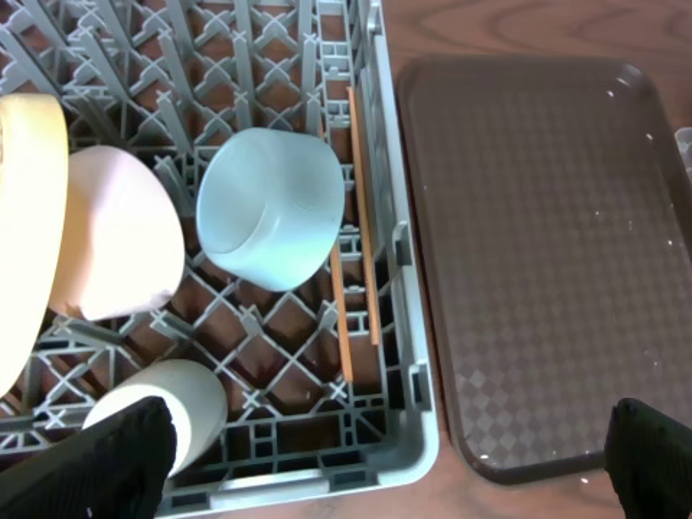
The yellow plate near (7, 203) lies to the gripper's left.
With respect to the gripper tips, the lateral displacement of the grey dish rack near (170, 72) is 17.7 centimetres to the left.
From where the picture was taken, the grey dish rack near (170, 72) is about 38.6 centimetres away.
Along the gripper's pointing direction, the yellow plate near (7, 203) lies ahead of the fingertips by 14.0 centimetres.
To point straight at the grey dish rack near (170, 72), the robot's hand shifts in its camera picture up.
